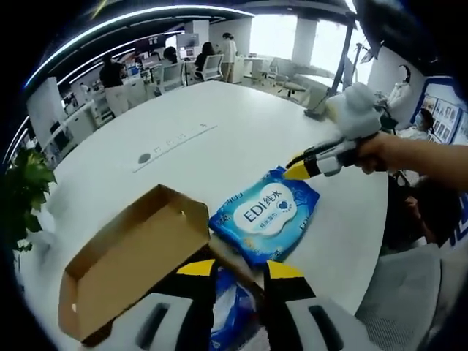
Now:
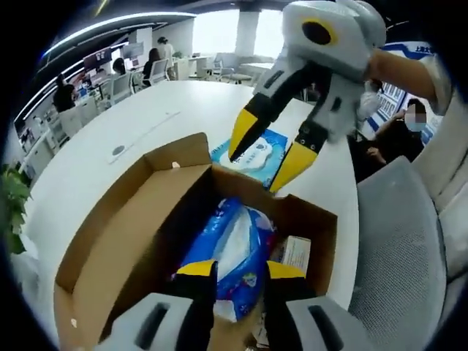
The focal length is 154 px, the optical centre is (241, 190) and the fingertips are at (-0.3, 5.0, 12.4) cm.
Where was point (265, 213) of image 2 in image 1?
[253, 293]
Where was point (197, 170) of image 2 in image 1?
[196, 241]
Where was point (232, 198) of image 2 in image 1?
[227, 272]
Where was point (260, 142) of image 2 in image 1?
[286, 197]
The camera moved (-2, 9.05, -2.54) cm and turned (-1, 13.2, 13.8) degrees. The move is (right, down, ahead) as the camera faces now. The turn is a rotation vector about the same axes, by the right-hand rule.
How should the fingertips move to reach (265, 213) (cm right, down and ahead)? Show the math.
In image 1: (253, 293)
Lens distortion: too large to triangulate
Estimated depth ≈ 18.0 cm
Right of the camera = (x - centre x) · depth / focal length = (265 - 241) · 18.0 / 154 = 2.8 cm
Down from the camera = (y - centre y) · depth / focal length = (213 - 190) · 18.0 / 154 = 2.7 cm
Offset = (right, down, depth) - fingertips = (2.8, 2.7, 18.0) - (-0.3, 5.0, 12.4) = (3.1, -2.3, 5.6) cm
Would closing now pinch that exact spot? no
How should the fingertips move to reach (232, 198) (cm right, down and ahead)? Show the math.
In image 1: (227, 272)
Lens distortion: too large to triangulate
Estimated depth ≈ 18.5 cm
Right of the camera = (x - centre x) · depth / focal length = (232 - 241) · 18.5 / 154 = -1.1 cm
Down from the camera = (y - centre y) · depth / focal length = (198 - 190) · 18.5 / 154 = 1.0 cm
Offset = (right, down, depth) - fingertips = (-1.1, 1.0, 18.5) - (-0.3, 5.0, 12.4) = (-0.8, -4.0, 6.1) cm
Would closing now pinch that exact spot? no
